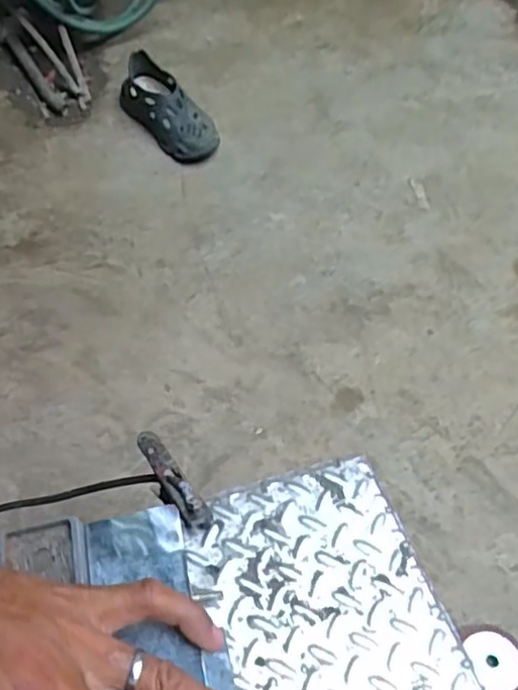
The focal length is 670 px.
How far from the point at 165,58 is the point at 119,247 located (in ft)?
1.85

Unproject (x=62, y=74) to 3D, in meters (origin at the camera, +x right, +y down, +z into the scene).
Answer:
(-0.416, -0.550, 1.454)

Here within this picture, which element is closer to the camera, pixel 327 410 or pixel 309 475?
pixel 309 475

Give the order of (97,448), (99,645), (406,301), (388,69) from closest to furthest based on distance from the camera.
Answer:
(99,645)
(97,448)
(406,301)
(388,69)

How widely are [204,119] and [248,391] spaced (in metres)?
0.60

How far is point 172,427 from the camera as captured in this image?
3.354 ft

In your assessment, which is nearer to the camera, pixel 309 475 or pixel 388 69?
pixel 309 475

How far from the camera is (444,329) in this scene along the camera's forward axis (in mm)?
1182

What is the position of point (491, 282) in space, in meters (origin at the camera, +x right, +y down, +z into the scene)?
(0.399, -0.098, 1.263)

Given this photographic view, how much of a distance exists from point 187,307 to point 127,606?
0.90m

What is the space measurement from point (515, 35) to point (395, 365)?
105.6cm

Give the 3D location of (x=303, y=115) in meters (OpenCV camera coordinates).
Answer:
(0.084, -0.475, 1.546)

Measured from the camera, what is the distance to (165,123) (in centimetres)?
136.2

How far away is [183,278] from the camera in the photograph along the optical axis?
1.19 meters

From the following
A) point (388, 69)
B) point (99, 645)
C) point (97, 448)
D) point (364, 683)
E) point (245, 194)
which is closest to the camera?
point (99, 645)

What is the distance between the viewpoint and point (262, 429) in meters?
1.04

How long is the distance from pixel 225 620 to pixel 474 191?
108.2 cm

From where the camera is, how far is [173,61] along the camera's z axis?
1.59 m

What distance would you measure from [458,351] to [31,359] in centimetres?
69.7

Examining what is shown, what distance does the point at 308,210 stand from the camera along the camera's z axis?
1.35 metres

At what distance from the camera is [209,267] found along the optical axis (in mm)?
1203

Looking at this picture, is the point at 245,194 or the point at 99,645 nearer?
the point at 99,645

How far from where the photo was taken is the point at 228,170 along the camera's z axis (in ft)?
4.53
